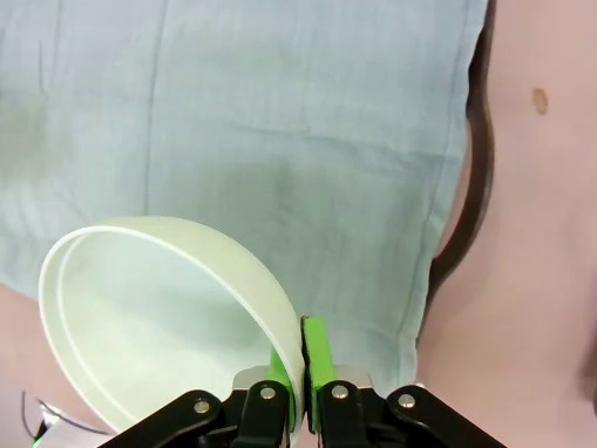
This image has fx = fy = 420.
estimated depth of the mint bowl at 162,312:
16.7cm
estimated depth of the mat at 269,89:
24.5cm
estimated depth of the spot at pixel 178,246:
11.7cm
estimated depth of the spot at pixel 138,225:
12.4cm
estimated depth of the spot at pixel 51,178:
29.7cm
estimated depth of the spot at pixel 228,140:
25.6cm
